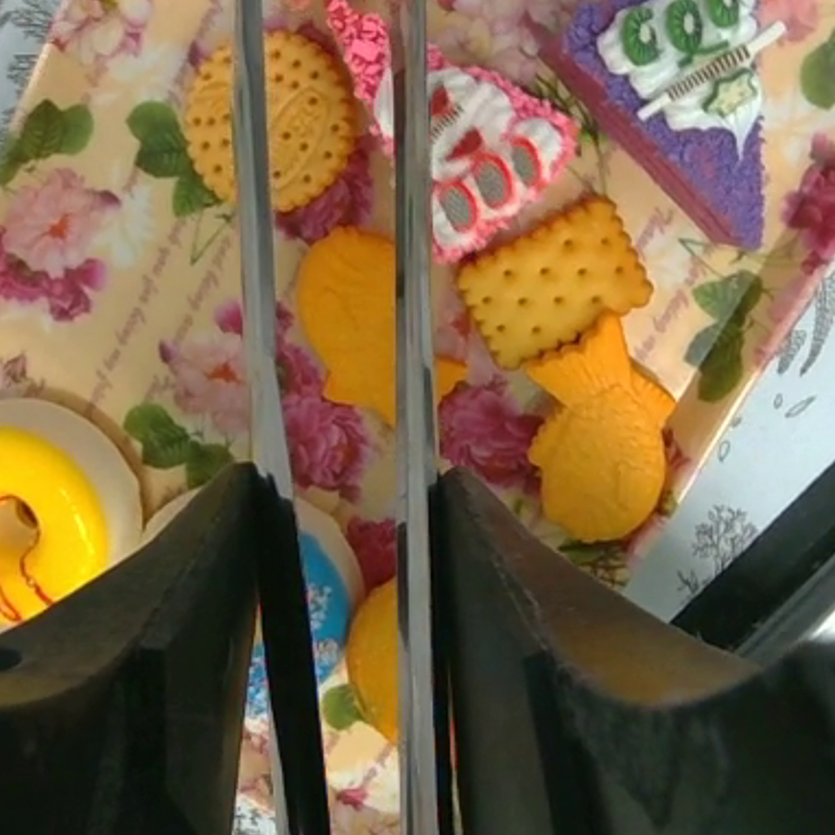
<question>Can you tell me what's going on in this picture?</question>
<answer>An assortment of sweet treats, which look like toy or replica food, is laid out on a surface printed with flowers and leaves. A dark gripper reaches in from the bottom, with its two thin, shiny fingers extending up over the scene.</answer>
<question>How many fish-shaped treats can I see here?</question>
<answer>Two</answer>
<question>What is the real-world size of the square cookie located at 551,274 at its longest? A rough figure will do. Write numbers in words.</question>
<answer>Two inches</answer>
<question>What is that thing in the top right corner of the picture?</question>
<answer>It looks like a purple slice of cake with white cream and green fruit slices on top.</answer>
